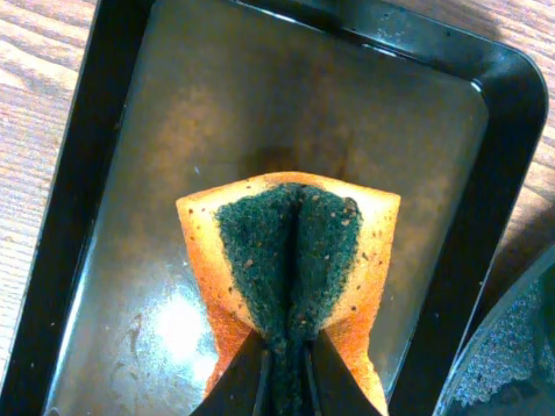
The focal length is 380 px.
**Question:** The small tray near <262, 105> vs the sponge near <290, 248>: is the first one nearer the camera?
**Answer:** no

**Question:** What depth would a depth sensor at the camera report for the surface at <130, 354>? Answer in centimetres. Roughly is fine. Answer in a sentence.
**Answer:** Its depth is about 20 cm.

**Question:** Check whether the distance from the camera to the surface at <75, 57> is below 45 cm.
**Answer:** yes

